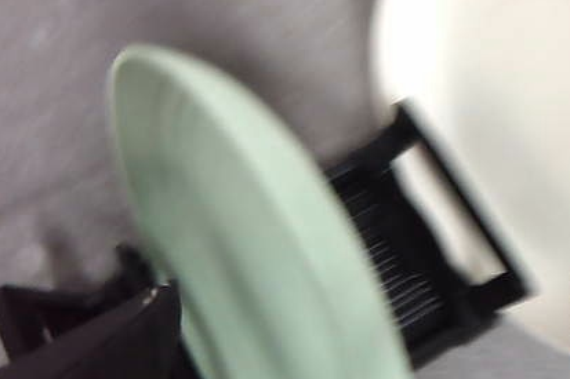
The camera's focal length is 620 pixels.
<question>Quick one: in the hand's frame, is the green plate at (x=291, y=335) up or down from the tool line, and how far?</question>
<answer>0.075 m down.</answer>
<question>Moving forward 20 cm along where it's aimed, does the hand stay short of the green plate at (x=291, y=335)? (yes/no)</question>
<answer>No.</answer>
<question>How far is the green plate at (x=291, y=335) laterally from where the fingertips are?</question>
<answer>0.035 m to the left.</answer>
